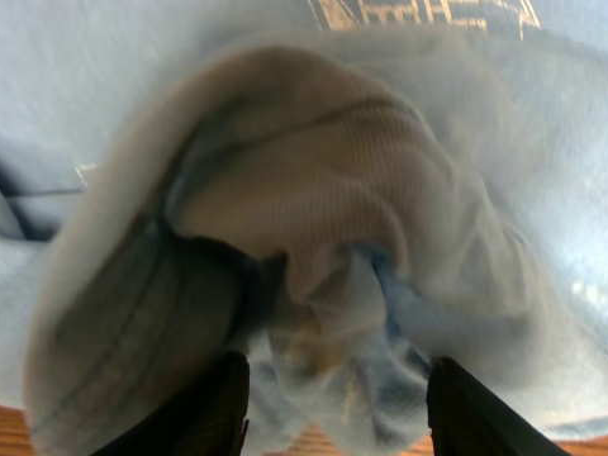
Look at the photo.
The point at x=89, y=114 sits 123 millimeters from the camera.
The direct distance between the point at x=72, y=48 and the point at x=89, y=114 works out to 18 millimeters.
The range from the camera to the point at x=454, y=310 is 103 millimeters.
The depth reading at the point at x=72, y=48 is 118 millimeters.
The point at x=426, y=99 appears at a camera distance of 106 millimeters.
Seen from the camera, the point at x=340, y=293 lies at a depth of 98 millimeters.
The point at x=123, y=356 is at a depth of 90 millimeters.
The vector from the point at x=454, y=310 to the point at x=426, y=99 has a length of 56 millimeters.
